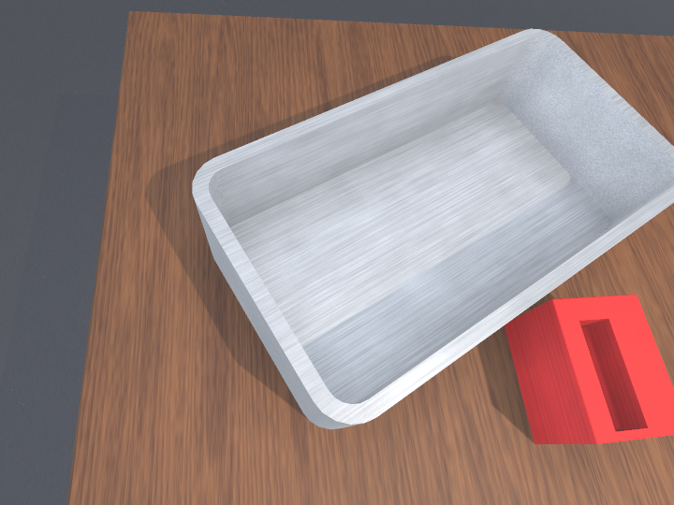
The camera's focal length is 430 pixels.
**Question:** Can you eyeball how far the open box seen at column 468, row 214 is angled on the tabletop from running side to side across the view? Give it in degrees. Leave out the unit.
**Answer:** 33

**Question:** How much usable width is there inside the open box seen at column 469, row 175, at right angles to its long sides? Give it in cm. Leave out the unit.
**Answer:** 15

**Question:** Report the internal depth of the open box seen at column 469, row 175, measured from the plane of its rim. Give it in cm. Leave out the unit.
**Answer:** 7

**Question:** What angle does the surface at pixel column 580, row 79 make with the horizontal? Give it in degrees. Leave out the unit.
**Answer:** 90

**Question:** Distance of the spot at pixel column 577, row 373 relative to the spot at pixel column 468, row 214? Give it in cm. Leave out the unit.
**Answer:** 15

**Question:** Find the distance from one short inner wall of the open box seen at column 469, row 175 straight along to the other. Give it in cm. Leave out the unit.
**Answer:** 29

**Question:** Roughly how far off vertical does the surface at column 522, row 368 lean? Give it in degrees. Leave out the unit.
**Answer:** 0

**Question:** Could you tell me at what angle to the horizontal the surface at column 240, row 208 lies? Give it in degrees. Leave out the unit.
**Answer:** 90

